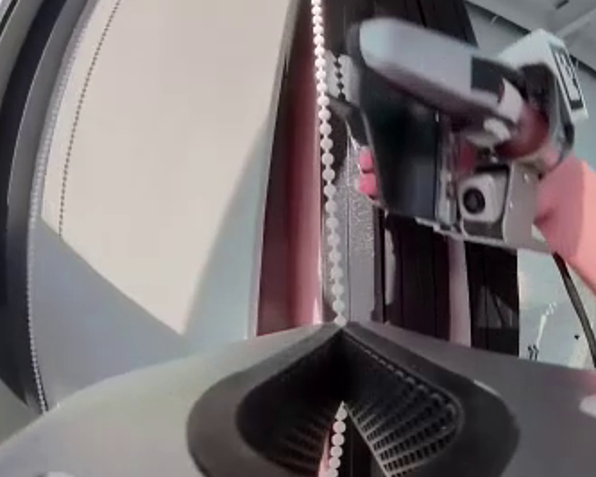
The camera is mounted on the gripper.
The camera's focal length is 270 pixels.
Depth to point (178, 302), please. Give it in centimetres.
Measured from the camera, point (178, 302) is 24.7 centimetres away.
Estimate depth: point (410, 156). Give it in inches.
Point (410, 156) appears at a camera distance of 6.2 inches.
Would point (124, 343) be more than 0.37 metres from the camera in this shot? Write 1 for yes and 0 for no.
0
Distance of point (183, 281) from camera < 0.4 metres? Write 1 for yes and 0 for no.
1
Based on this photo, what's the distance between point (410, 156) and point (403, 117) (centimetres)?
Point (410, 156) and point (403, 117) are 2.6 centimetres apart.
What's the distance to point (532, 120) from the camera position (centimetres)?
Seen from the camera, point (532, 120) lies at a depth of 11.7 centimetres.
